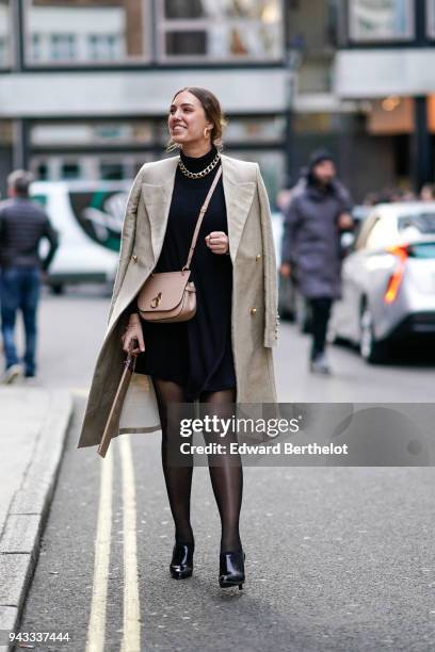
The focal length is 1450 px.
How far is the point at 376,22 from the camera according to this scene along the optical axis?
3247cm

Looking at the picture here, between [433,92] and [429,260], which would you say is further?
[433,92]

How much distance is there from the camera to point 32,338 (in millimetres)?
13461

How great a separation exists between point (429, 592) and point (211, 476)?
0.95 meters

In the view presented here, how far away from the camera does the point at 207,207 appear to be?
5.60 meters

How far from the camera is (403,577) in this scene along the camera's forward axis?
19.2 feet

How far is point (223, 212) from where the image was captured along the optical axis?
5609 millimetres

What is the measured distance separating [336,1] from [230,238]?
27942mm

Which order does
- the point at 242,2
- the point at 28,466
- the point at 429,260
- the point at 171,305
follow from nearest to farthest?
the point at 171,305 → the point at 28,466 → the point at 429,260 → the point at 242,2

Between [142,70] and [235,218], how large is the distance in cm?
2795

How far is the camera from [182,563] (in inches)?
228

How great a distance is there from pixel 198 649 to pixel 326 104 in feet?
94.9

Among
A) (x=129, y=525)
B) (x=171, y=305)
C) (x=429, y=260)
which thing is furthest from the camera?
(x=429, y=260)

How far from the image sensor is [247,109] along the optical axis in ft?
108

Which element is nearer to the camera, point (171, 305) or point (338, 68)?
point (171, 305)

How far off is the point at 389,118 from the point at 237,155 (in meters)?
3.65

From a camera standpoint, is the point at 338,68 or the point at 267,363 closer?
the point at 267,363

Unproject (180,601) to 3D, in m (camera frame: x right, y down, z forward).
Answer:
(-0.14, 1.04, 5.48)

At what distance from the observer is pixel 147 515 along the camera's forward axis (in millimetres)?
7203

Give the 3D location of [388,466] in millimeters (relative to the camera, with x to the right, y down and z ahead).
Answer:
(1019, 835, 8641)

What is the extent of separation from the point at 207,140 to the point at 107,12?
28.0 meters

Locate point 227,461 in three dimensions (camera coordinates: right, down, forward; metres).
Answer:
(0.04, 0.52, 5.56)

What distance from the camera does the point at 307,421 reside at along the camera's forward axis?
10.2 m
